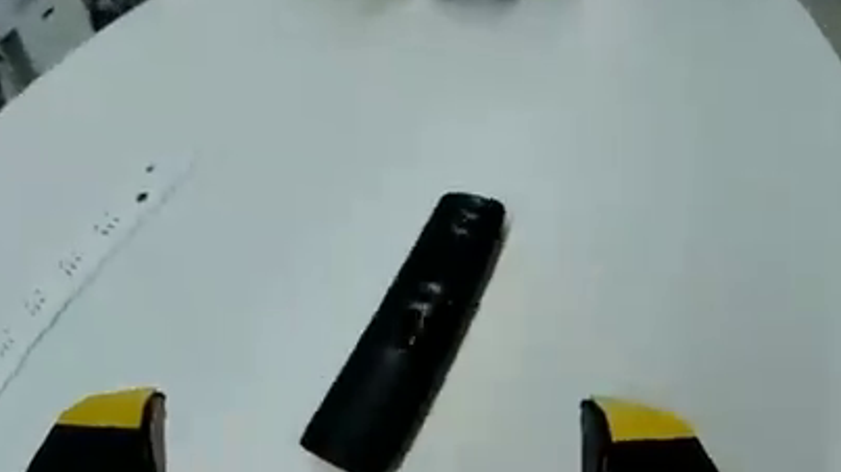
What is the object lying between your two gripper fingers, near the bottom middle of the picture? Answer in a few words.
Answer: A black remote control
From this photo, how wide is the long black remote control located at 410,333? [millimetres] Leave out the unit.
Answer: 42
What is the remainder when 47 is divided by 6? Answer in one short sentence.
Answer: The remainder is 5.
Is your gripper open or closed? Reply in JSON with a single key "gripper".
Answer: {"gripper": "open"}
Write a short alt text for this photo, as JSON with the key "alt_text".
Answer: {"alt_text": "A robot gripper with yellow and black fingers above a white surface with a long black device lying on it."}
